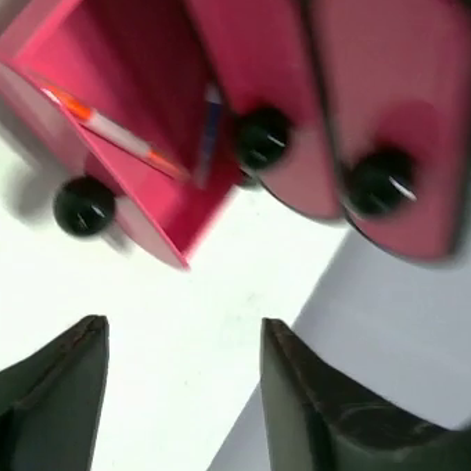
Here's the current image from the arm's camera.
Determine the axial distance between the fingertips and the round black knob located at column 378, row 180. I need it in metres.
0.082m.
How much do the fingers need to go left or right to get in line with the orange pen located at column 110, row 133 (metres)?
Left by 0.044m.
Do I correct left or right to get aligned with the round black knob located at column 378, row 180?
Right.
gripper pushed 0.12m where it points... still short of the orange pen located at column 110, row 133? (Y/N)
Y.
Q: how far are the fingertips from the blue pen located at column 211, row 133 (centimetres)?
21.8cm.
